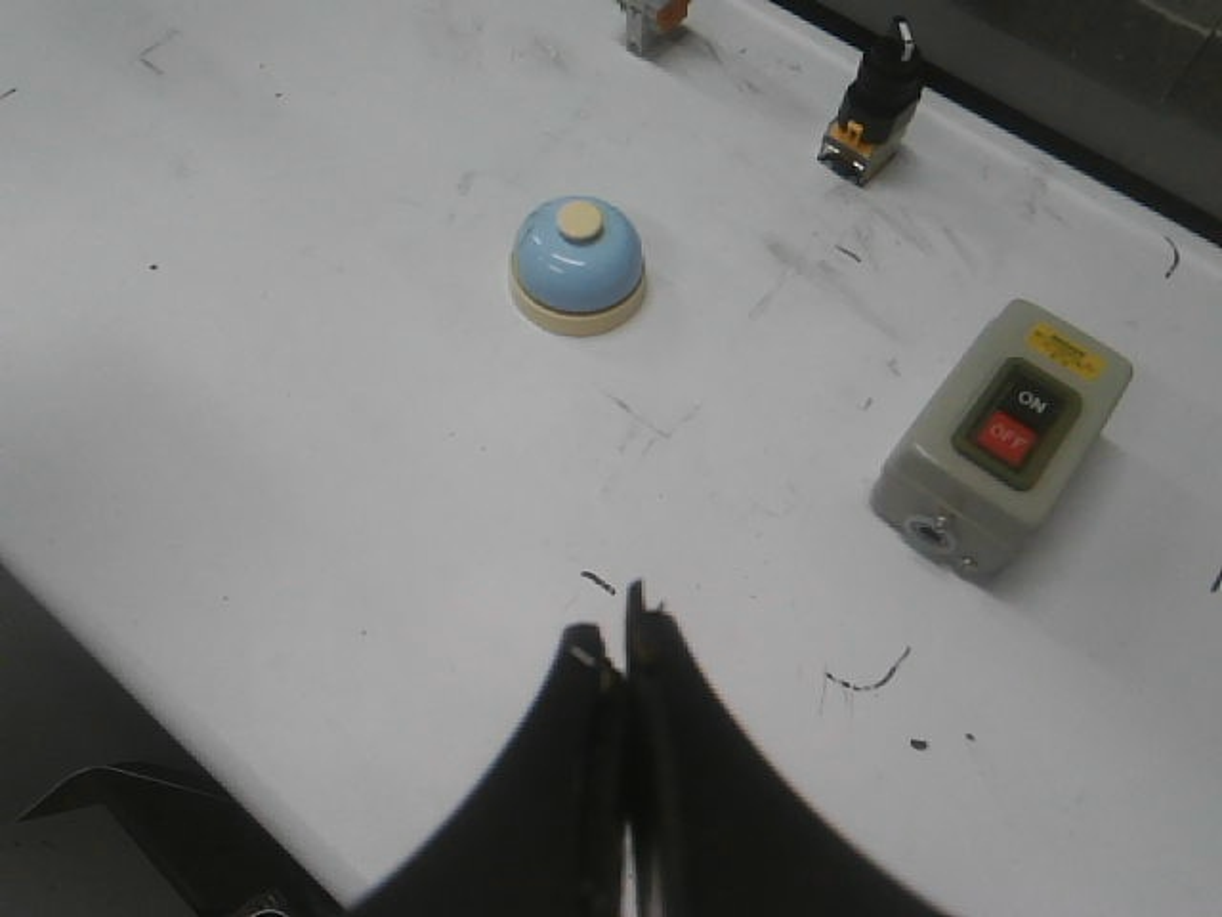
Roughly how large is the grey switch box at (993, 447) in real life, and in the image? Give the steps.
True span ~ 10.8 cm
Opposite edges: (923, 553), (1073, 328)
Span in the image = sqrt((1073 - 923)**2 + (553 - 328)**2) = 270 px
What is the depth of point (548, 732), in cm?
8.6
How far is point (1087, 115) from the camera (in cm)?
48.4
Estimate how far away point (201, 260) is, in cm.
42.7
